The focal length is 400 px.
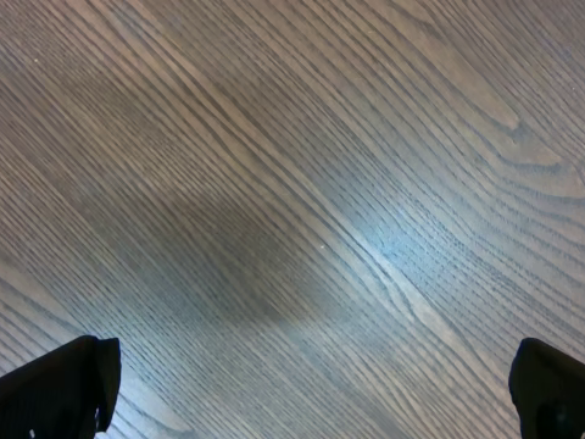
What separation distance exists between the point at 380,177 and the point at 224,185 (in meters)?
0.097

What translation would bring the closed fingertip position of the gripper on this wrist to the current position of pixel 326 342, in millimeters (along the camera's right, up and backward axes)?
(20, -43, -152)

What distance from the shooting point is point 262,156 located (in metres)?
0.243

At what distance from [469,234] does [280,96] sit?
0.147 m

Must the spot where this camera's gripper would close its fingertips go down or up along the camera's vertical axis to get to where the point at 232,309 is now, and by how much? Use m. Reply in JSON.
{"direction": "down", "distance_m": 0.021}

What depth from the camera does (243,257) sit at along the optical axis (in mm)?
244

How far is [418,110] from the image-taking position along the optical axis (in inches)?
9.72

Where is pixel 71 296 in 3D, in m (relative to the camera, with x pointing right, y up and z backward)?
(-0.134, -0.047, -0.241)

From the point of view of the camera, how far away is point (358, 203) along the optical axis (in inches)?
9.70

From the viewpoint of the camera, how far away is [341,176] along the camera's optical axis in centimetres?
24.6

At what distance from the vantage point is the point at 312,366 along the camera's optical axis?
0.247 meters

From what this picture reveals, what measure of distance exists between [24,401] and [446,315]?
0.767ft

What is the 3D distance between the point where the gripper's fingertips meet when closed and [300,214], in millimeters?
154

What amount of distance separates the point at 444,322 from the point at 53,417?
22.7 centimetres

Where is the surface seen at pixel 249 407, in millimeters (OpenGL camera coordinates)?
(-27, -118, -247)

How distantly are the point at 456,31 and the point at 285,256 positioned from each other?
178mm

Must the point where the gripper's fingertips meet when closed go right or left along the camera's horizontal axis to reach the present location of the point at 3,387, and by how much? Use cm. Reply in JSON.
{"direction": "left", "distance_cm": 5.1}

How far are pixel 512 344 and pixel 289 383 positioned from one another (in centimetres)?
14.6

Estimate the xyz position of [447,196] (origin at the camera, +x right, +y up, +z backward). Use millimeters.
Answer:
(98, 14, -248)

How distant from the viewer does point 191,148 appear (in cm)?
24.1

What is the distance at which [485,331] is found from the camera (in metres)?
0.251

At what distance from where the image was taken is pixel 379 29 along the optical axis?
24.5cm
